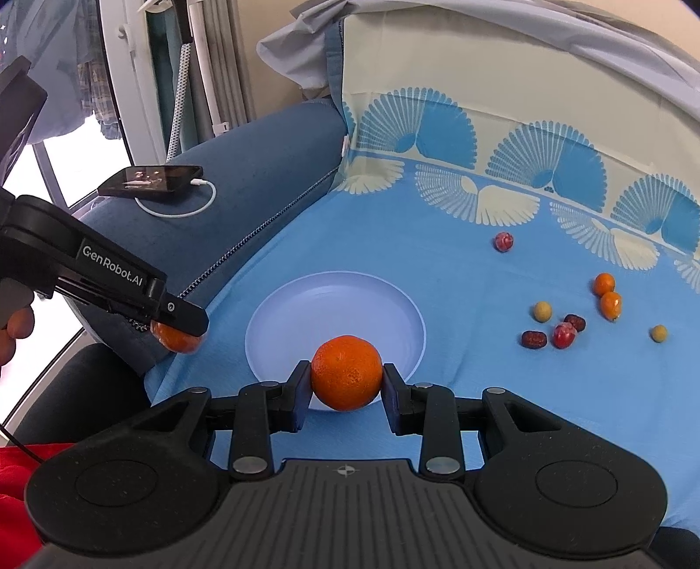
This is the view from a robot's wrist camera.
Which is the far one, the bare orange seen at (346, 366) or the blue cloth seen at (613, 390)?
the blue cloth
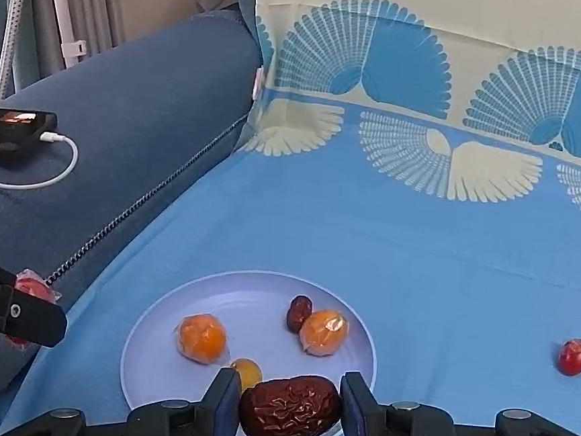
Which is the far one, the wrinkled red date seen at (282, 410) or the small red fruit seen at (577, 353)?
the small red fruit
